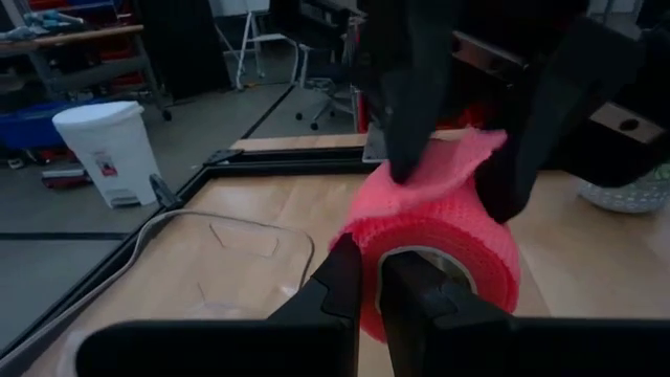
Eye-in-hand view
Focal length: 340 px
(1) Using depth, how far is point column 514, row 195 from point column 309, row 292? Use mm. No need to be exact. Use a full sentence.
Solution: In the real scene, point column 514, row 195 and point column 309, row 292 are separated by 65 mm, point to point.
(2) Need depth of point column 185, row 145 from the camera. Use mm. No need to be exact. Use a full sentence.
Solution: Looking through the camera, point column 185, row 145 is about 3025 mm away.
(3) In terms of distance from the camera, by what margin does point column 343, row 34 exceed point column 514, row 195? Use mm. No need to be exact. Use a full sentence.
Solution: The depth gap between point column 514, row 195 and the farther point column 343, row 34 is 74 mm.
